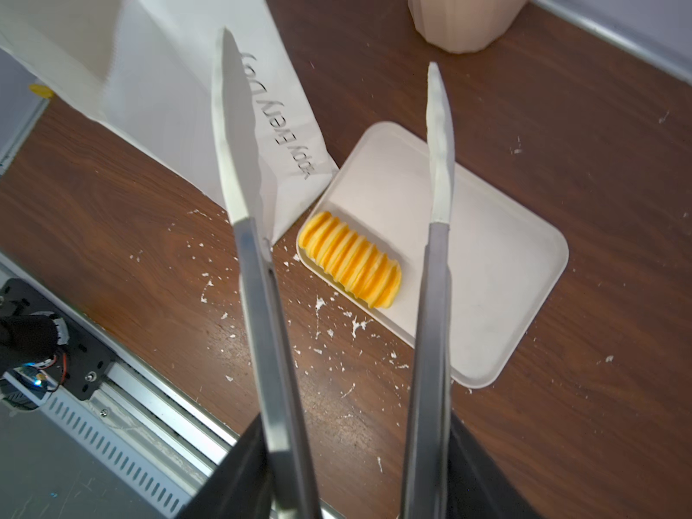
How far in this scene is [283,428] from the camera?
6.2 centimetres

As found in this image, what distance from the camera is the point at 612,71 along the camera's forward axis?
431mm

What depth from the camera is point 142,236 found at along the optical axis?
1.421 feet

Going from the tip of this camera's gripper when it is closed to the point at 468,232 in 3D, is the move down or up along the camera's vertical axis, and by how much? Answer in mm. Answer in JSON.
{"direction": "up", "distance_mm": 87}

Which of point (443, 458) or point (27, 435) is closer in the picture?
point (443, 458)

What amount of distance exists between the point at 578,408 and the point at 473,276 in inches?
7.64

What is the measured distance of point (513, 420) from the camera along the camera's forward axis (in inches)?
14.59

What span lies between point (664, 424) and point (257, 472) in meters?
0.527

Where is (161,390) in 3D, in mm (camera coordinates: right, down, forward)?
(-259, 171, 400)

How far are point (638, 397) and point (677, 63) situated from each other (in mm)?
433

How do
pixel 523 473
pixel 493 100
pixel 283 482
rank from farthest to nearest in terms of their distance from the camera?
pixel 493 100
pixel 523 473
pixel 283 482

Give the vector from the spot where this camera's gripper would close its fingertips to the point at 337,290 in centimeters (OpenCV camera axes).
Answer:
(-1.5, -1.0, 31.3)

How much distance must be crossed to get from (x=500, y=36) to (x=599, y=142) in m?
0.200

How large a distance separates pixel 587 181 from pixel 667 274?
0.491 ft

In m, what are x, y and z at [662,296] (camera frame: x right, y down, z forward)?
(0.411, 0.045, 0.386)

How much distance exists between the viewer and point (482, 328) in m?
0.396

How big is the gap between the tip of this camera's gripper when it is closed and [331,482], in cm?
34.1

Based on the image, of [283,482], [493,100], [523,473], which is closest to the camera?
[283,482]

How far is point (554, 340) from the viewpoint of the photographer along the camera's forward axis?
1.265 feet

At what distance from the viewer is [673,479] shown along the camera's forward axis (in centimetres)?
35.1

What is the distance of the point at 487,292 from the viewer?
0.405 meters

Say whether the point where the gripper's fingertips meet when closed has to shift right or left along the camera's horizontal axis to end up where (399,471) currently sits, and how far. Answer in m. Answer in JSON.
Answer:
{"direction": "right", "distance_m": 0.064}

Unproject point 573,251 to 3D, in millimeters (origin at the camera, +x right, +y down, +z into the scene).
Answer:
(308, -9, 401)

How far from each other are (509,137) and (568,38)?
169mm

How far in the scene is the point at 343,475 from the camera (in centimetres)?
36.4

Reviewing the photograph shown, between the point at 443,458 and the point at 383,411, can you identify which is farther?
the point at 383,411

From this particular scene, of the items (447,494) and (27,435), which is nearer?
(447,494)
